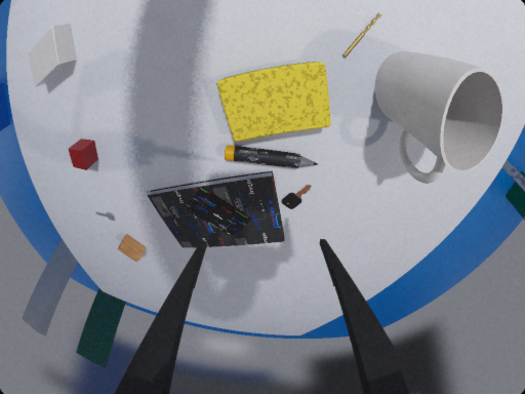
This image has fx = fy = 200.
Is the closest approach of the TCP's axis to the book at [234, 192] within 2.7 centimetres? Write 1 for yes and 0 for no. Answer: 0
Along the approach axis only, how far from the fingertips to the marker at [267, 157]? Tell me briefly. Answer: 10.7 centimetres from the fingertips.
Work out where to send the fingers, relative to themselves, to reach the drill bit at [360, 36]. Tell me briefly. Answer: You'd move 9.6 centimetres to the right, 16.6 centimetres up and 8.7 centimetres forward.
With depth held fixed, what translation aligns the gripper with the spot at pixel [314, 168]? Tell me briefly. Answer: Translate 6.5 centimetres to the right and 0.9 centimetres up.
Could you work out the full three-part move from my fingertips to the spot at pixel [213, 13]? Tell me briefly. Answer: 4.6 centimetres to the left, 18.5 centimetres up and 9.4 centimetres forward to get there.
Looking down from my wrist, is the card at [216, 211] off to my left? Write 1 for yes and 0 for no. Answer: 1
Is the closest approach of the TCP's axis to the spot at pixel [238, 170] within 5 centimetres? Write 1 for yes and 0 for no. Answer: 1
